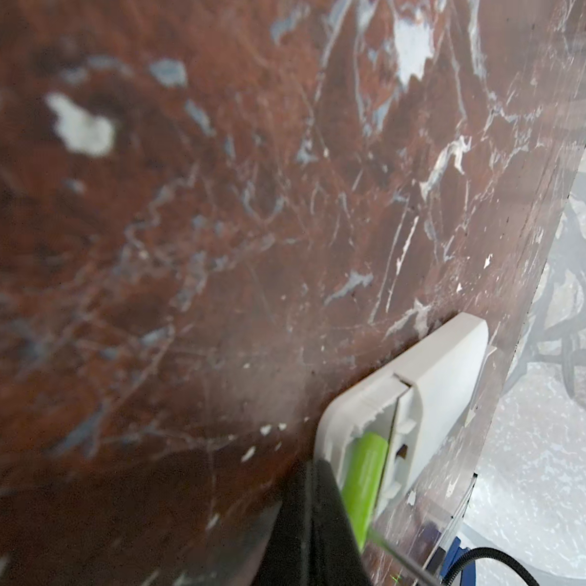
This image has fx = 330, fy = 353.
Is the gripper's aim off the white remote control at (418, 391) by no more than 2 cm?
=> nope
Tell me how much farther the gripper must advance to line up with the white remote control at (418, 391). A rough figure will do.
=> 0.03 m
